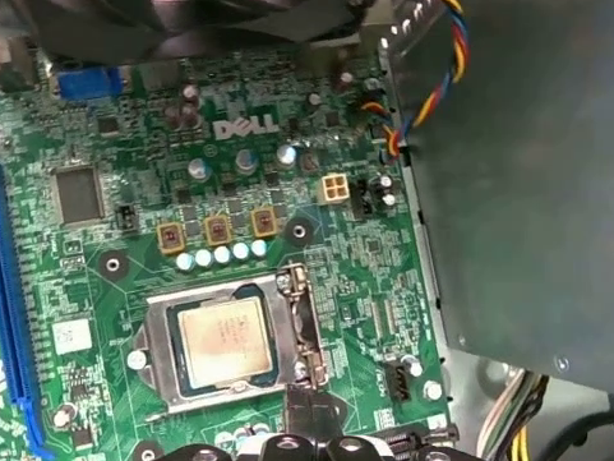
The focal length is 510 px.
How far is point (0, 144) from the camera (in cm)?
19.4
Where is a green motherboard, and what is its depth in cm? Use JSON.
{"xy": [143, 202], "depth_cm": 20.1}
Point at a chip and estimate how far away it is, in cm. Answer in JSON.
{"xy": [78, 197], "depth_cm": 19.6}
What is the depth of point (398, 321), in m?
0.215
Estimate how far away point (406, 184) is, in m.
0.228
